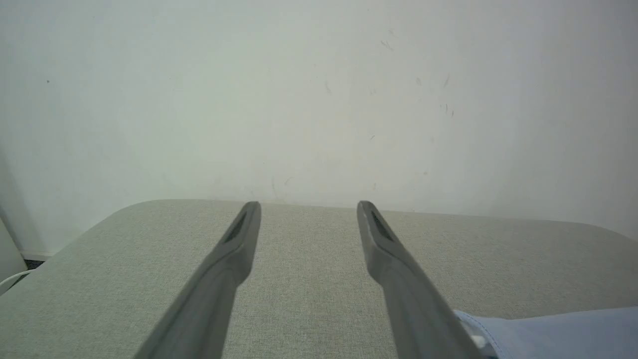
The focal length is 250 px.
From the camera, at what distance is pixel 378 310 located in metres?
0.259

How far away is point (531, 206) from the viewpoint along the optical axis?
0.685 m

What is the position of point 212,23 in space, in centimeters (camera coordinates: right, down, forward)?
(-21.3, -30.6, 49.6)

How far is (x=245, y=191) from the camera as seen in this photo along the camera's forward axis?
0.666 meters

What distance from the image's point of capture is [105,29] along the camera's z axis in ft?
1.641

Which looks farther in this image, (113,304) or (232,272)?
(113,304)

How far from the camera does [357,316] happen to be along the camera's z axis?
0.825ft

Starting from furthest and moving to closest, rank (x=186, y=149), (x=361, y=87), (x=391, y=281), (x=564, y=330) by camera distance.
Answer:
(x=186, y=149)
(x=361, y=87)
(x=564, y=330)
(x=391, y=281)

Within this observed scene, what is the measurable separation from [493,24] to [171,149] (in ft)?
2.573

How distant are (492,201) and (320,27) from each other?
25.14 inches

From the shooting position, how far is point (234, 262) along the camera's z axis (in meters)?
0.075

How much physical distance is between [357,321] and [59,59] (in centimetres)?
79.3

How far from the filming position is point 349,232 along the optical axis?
39.6cm

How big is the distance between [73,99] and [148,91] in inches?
7.69

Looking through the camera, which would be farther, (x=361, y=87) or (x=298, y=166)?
(x=298, y=166)

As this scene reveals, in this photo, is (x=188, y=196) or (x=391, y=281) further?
(x=188, y=196)

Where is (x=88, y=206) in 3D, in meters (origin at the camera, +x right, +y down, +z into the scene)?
(-0.658, 0.096, 0.692)

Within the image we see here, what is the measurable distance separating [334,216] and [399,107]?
30.7cm

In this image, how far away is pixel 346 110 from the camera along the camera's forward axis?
57.2 cm

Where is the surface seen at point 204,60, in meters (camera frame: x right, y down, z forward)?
(-0.243, -0.244, 0.527)

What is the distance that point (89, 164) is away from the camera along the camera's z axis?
0.635 metres

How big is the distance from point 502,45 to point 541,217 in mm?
517

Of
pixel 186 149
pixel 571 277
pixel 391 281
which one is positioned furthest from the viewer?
pixel 186 149
